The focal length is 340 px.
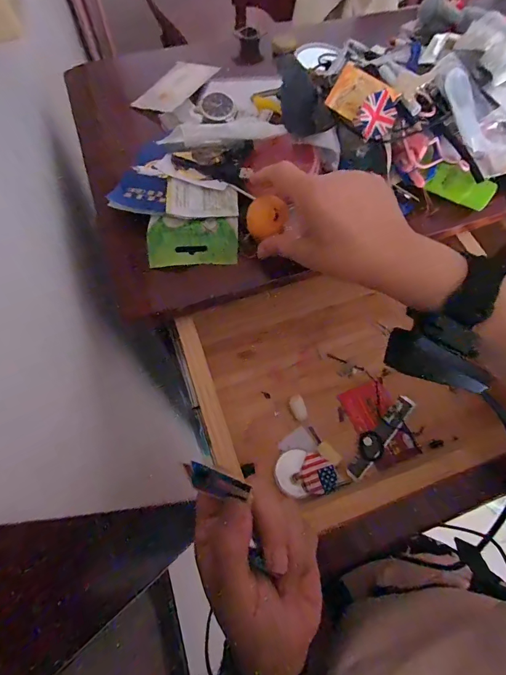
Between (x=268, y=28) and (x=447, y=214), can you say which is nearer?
(x=447, y=214)

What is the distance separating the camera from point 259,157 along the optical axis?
13.25 inches

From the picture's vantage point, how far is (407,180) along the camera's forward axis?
34.7cm

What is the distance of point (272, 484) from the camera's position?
34.4cm

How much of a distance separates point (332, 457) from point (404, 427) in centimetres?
9.0

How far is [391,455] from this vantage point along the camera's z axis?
36.7 centimetres

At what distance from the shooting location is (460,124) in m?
0.324

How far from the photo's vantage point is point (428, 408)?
1.253 feet

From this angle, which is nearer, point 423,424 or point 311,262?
point 311,262

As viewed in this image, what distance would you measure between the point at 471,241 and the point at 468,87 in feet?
0.471

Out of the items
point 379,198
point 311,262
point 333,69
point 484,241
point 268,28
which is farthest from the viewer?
point 268,28

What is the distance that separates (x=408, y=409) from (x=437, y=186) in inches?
9.42

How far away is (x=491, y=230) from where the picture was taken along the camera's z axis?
39.7 cm

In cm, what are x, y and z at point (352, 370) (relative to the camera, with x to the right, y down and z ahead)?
(11.7, 3.9, 40.4)

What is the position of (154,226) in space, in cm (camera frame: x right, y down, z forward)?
(-9.0, -10.1, 31.5)

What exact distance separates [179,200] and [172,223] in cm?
2.1

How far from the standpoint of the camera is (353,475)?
355 millimetres

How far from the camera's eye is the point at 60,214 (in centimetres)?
34.6

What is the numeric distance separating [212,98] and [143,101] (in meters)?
0.104

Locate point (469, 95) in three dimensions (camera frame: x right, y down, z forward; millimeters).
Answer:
(200, -224, 320)

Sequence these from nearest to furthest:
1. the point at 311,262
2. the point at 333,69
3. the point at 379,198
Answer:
the point at 379,198, the point at 311,262, the point at 333,69

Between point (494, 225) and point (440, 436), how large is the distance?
24.7 cm

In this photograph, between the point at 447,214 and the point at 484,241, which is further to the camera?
the point at 484,241
